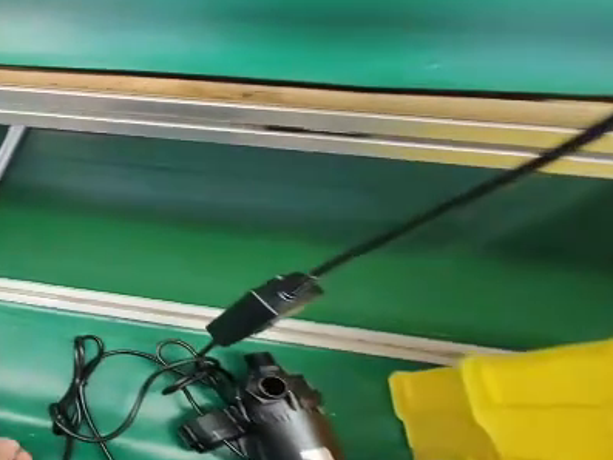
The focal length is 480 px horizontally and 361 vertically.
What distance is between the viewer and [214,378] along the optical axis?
0.613m

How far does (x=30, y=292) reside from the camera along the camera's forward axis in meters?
0.632

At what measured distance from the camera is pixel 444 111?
335mm

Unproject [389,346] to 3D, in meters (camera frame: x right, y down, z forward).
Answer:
(0.096, 0.205, 0.794)

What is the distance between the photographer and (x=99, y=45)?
1.465ft

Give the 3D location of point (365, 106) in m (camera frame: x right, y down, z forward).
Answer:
(0.028, -0.089, 0.317)

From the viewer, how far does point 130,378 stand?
619 millimetres

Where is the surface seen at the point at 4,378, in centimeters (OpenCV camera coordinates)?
(-35.9, 26.8, 55.7)

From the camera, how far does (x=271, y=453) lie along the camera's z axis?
587 mm

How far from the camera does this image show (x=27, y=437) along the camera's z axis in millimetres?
528

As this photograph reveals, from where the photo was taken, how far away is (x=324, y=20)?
1.677 ft

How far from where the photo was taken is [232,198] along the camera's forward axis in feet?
2.919
